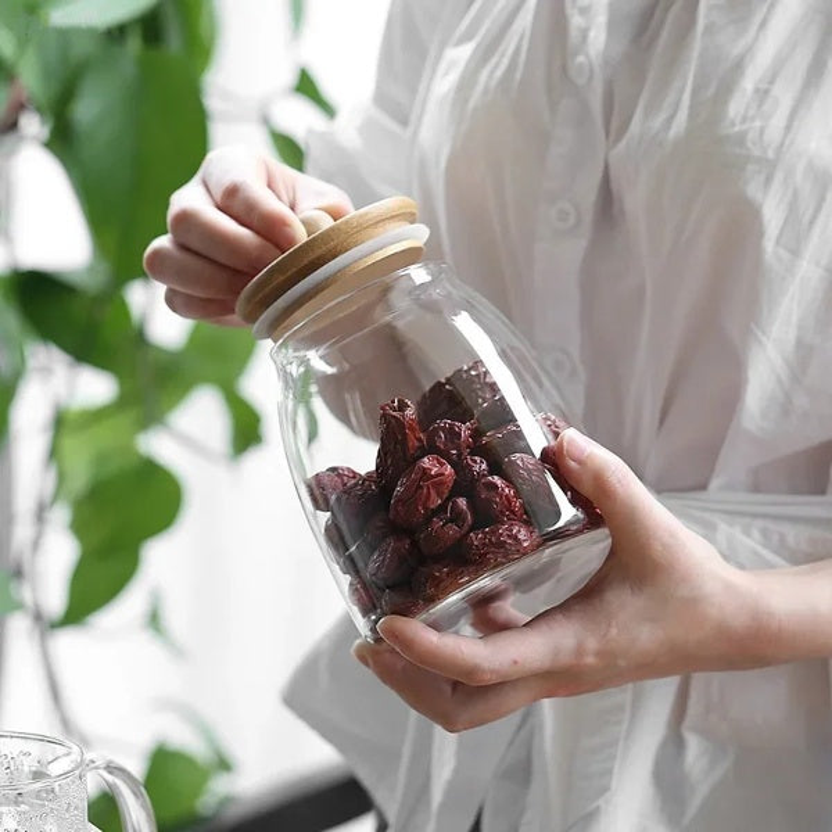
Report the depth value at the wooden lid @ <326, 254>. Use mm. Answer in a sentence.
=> The distance between the lens and the wooden lid @ <326, 254> is 753 millimeters.
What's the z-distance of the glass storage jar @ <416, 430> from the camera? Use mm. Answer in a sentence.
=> The glass storage jar @ <416, 430> lies at roughly 752 millimeters from the camera.
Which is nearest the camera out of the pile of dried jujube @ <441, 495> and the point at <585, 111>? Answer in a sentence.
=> The pile of dried jujube @ <441, 495> and the point at <585, 111> differ in depth, and the closer of them is the pile of dried jujube @ <441, 495>.
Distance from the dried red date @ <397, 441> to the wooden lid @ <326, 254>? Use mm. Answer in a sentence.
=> Between the wooden lid @ <326, 254> and the dried red date @ <397, 441>, the distance is 71 millimeters.
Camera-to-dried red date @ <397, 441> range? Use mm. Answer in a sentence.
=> The dried red date @ <397, 441> lies at roughly 748 millimeters from the camera.
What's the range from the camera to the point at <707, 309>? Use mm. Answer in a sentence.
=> Measured from the camera, the point at <707, 309> is 919 millimeters away.
